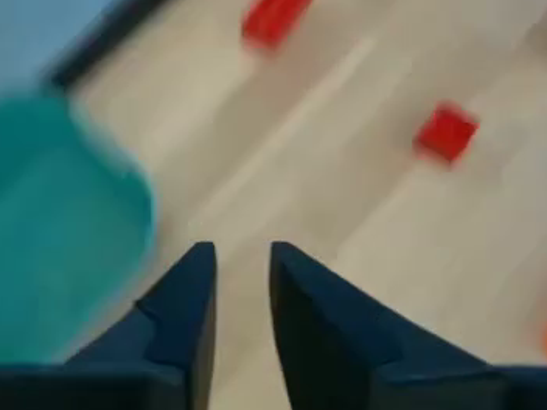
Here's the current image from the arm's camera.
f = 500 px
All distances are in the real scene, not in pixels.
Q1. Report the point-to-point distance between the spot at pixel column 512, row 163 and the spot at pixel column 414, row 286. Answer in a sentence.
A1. As the crow flies, the spot at pixel column 512, row 163 to the spot at pixel column 414, row 286 is 119 mm.

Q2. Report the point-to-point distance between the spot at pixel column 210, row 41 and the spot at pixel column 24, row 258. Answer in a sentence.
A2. As the crow flies, the spot at pixel column 210, row 41 to the spot at pixel column 24, row 258 is 229 mm.

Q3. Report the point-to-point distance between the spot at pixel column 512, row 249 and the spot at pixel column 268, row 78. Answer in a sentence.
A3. As the crow flies, the spot at pixel column 512, row 249 to the spot at pixel column 268, row 78 is 213 mm.

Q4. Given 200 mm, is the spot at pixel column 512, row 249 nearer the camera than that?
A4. no

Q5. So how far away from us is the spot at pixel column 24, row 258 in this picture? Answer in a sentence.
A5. The distance between the camera and the spot at pixel column 24, row 258 comes out to 347 mm.

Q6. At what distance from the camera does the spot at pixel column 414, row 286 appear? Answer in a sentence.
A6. In camera coordinates, the spot at pixel column 414, row 286 has a depth of 361 mm.

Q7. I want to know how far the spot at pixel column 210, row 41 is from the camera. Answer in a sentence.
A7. In camera coordinates, the spot at pixel column 210, row 41 has a depth of 412 mm.

